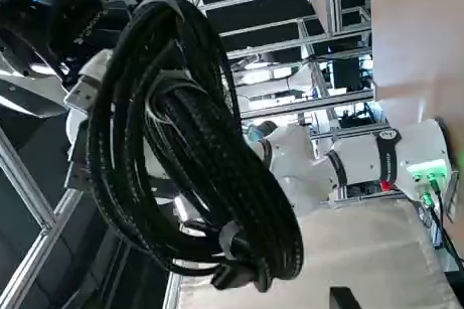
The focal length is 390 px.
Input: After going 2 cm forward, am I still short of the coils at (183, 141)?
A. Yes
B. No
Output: A
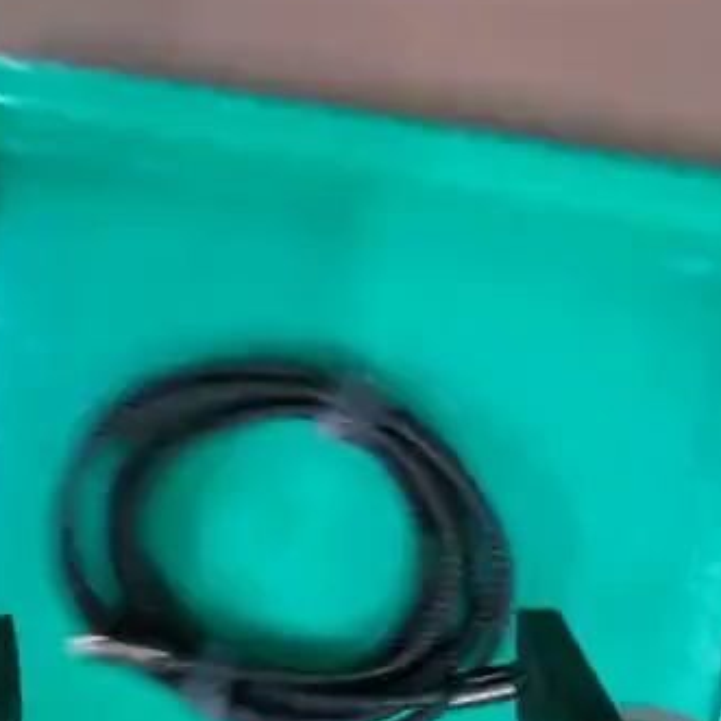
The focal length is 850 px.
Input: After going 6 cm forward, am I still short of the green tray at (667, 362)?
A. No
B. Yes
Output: B
